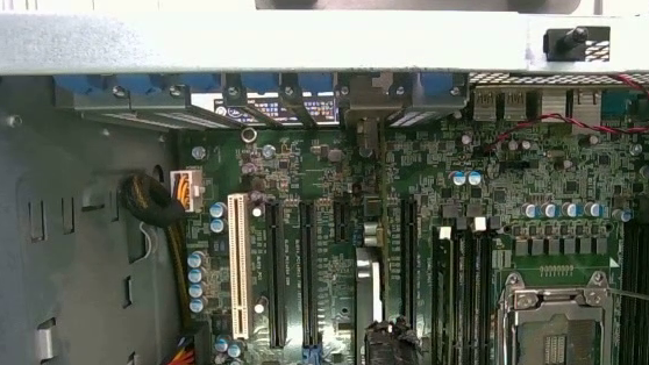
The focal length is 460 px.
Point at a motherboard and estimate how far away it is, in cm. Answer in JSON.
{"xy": [478, 238], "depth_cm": 28.2}
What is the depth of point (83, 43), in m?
0.123
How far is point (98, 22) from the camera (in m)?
0.122
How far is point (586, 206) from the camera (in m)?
0.286
